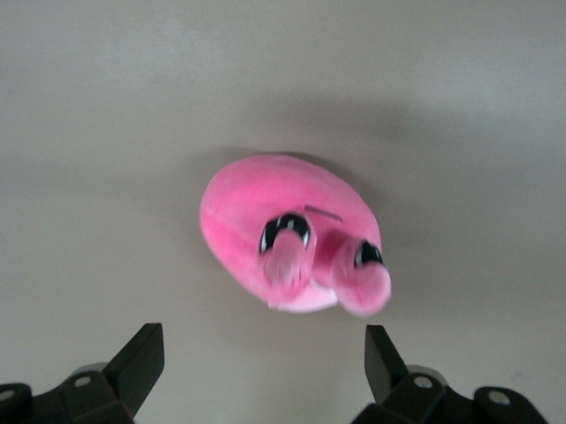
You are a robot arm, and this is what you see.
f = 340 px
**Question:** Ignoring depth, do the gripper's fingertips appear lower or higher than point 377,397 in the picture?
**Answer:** Higher.

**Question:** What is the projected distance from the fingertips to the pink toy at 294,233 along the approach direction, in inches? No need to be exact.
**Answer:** 4 in.

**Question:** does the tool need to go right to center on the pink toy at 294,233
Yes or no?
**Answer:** Yes.

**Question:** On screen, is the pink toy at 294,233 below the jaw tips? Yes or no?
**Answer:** No.

